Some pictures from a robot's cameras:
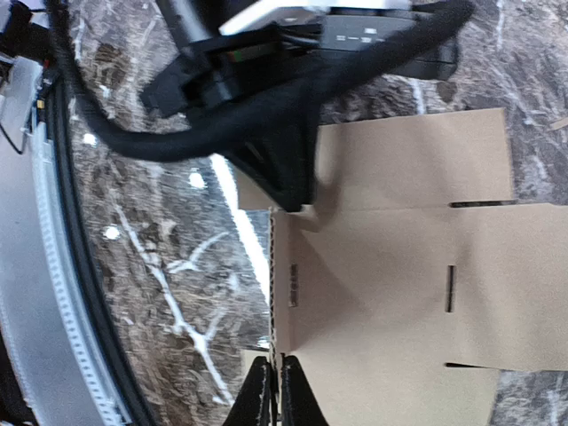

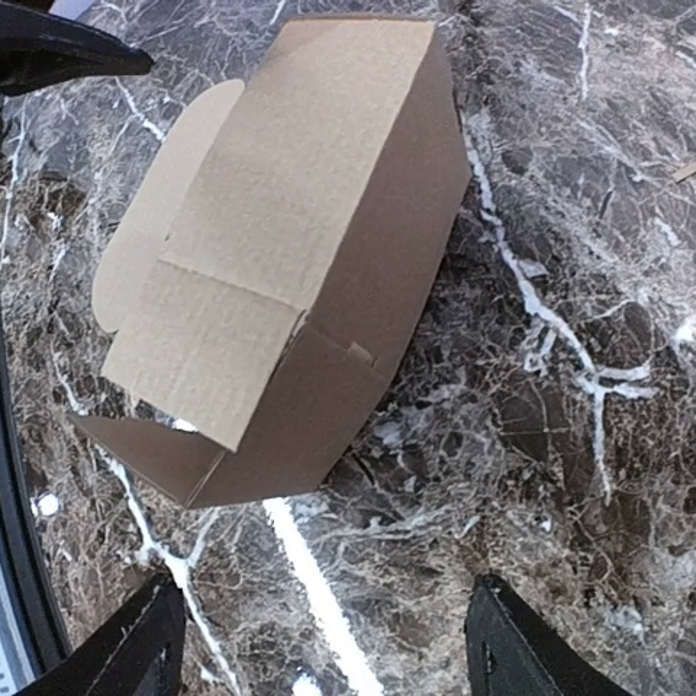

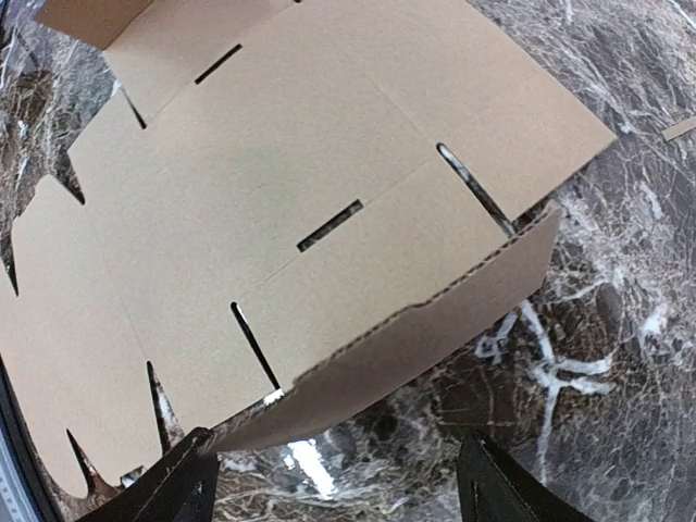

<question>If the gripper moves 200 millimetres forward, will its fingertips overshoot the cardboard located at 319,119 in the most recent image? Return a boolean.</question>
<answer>true</answer>
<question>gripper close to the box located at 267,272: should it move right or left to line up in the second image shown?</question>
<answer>left</answer>
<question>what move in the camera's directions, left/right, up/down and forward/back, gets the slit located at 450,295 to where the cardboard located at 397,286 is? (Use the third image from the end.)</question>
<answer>left 33 millimetres / up 5 millimetres / forward 14 millimetres</answer>
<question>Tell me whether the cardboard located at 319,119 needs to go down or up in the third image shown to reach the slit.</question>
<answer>down</answer>
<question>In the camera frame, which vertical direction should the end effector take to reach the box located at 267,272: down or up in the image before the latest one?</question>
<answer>up</answer>
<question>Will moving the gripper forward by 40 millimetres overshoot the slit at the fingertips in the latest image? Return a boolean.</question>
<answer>false</answer>
